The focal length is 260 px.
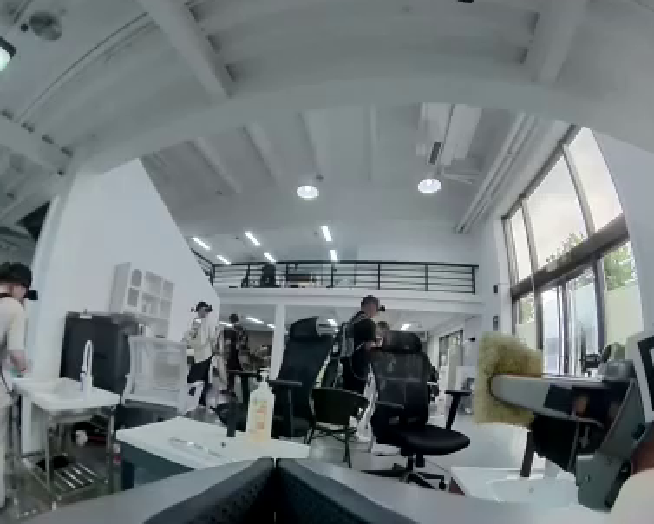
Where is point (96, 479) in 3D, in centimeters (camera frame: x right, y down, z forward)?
(-135.3, 124.7, 81.7)

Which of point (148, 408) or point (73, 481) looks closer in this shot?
point (73, 481)

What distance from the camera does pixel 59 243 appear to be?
1518mm

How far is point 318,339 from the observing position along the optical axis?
1.68m

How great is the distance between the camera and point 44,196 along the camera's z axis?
199.3cm

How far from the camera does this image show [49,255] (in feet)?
4.70

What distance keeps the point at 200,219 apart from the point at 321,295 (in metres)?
4.25

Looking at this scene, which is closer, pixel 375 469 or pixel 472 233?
pixel 375 469

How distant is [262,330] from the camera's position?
6782 millimetres

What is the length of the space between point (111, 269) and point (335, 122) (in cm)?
512.0

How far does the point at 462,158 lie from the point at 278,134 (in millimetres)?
4116

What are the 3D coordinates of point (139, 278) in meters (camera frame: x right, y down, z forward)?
(-2.533, 0.116, 3.036)

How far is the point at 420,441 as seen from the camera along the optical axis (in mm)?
1260

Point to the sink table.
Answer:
(170, 441)

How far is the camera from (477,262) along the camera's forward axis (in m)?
6.58

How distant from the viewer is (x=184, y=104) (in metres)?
1.58

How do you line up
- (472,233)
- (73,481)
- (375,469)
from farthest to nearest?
(472,233) → (375,469) → (73,481)

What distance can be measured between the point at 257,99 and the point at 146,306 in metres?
3.08
